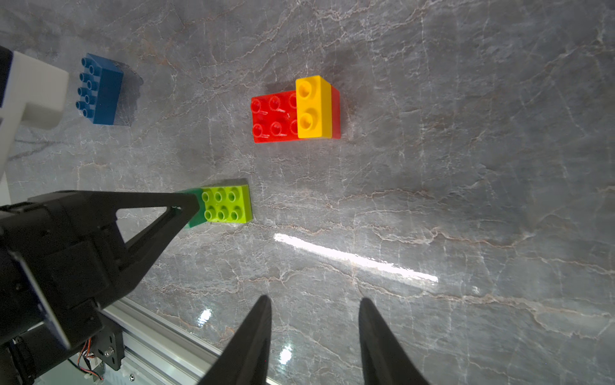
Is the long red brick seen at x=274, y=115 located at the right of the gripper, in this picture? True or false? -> False
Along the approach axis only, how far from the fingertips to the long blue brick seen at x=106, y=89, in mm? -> Approximately 200 mm
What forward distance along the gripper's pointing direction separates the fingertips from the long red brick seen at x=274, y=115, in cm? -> Approximately 9.9 cm
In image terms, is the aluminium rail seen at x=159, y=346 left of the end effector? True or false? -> True
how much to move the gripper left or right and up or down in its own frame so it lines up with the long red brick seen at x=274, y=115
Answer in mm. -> Left 28 mm, up 61 mm
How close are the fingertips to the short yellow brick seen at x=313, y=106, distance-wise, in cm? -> Approximately 9.8 cm
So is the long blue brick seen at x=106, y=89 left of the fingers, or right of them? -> Left
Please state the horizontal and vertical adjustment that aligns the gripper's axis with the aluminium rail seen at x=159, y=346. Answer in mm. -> Left 209 mm, down 225 mm
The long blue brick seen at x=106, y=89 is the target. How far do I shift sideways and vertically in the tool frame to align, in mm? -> Left 235 mm, up 70 mm
